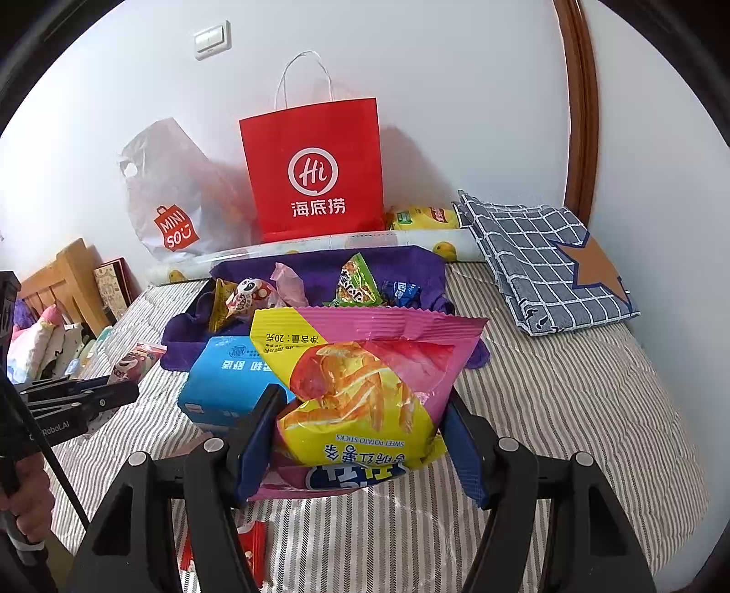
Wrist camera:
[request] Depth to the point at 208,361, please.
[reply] 224 mm.
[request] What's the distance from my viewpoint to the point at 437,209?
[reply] 522 mm.
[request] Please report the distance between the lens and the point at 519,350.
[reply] 287 mm.
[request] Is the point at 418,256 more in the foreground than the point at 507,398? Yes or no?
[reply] No.
